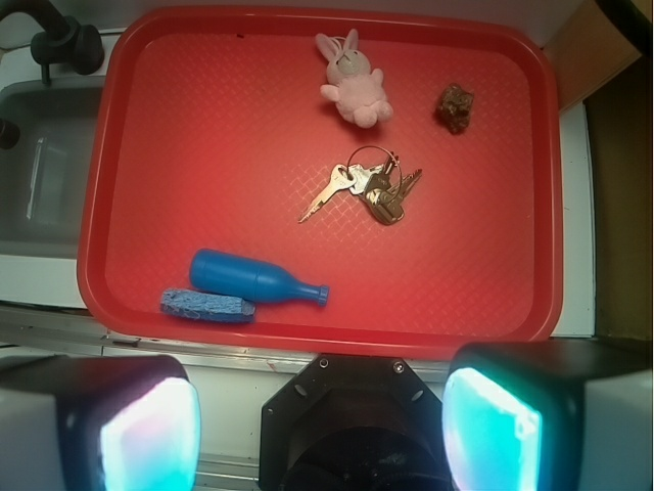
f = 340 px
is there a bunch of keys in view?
yes, there's a bunch of keys on a ring.
What's the camera's distance to the rock at [454, 107]?
Looks like 297 millimeters.
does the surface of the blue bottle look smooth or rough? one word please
smooth
What's the z-distance of the grey sink at [36, 174] from the camera?
Close to 324 millimeters.
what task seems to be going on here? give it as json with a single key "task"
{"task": "picking up or sorting small objects on a tray"}
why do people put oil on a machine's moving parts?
oil cuts down friction so the parts move smoothly and wear out more slowly.
What's the camera depth reading for the pink plush bunny at [353, 82]?
290 millimeters.
